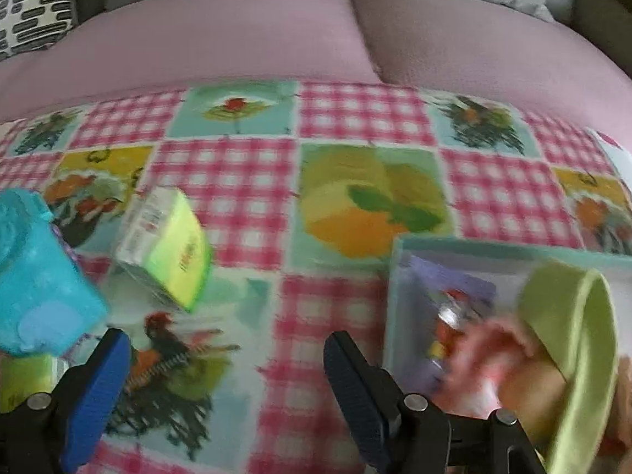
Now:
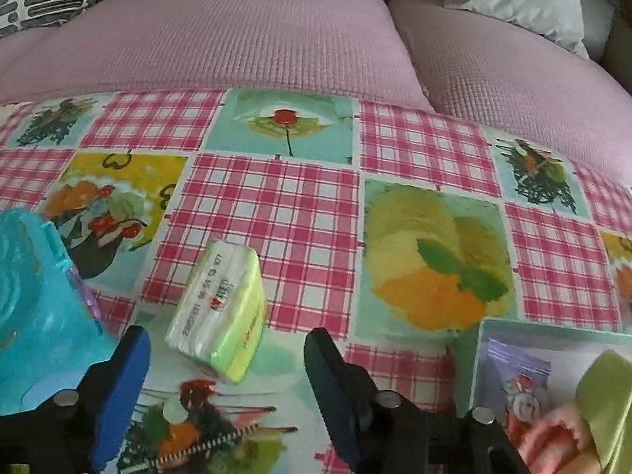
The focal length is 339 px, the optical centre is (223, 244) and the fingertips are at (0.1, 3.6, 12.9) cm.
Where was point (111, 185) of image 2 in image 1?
[94, 175]
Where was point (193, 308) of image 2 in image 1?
[134, 232]
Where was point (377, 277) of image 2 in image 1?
[309, 219]
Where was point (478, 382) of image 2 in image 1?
[401, 292]
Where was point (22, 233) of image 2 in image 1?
[16, 200]
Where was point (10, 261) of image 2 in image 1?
[8, 218]
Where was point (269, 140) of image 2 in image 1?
[220, 124]
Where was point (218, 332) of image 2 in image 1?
[152, 247]
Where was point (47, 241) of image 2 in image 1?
[34, 202]
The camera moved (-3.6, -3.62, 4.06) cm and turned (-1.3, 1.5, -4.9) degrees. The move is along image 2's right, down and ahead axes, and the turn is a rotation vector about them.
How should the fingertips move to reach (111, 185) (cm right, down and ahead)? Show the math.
In image 1: (94, 175)
Lens distortion: too large to triangulate
Estimated depth ≈ 25.2 cm
Right of the camera ≈ -8.7 cm
Down from the camera ≈ -4.6 cm
Offset = (right, down, depth) - fingertips = (-8.7, -4.6, 25.2) - (0.1, 3.6, 12.9) = (-8.8, -8.2, 12.3) cm
Between the fingers? no
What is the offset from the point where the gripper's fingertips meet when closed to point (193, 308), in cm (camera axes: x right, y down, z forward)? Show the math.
In image 1: (134, 232)
Lens distortion: small
With the camera's turn undone = (134, 232) rotated by (1.3, -1.5, 4.9) degrees = (126, 216)
Disparity in y = 216 - 308 = -92 px
Pixels from centre = 216 - 244 = -28 px
Depth = (focal length * move down - pixels from centre * move ahead) / disparity = (339 * (-3.62) - (-28) * 4.06) / (-92) = (-1227.18 - (-113.68)) / (-92) = -1113.5 / (-92) = 12.1 cm
Right of the camera = (x - centre x) * depth / focal length = (193 - 223) * 12.1 / 339 = -1.1 cm
Down from the camera = (y - centre y) * depth / focal length = (308 - 244) * 12.1 / 339 = 2.3 cm
Offset = (right, down, depth) - fingertips = (-1.1, 2.3, 12.1) - (0.1, 3.6, 12.9) = (-1.2, -1.3, -0.8) cm
Between the fingers? maybe
